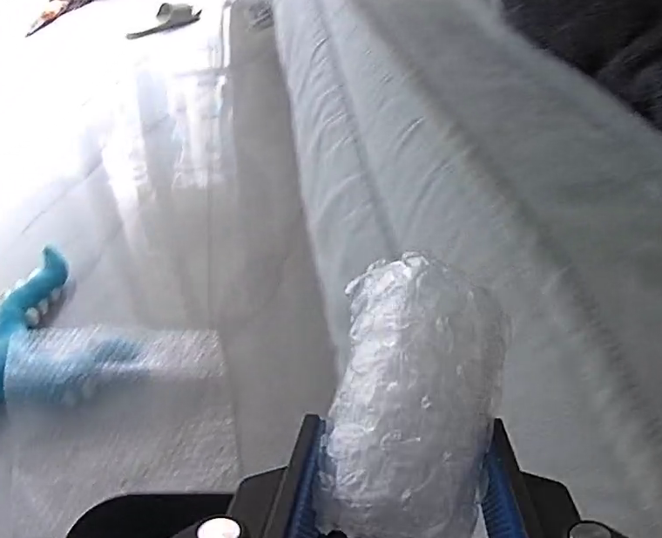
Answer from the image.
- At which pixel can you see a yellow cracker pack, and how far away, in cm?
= not in frame
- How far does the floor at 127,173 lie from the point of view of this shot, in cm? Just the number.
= 94.4
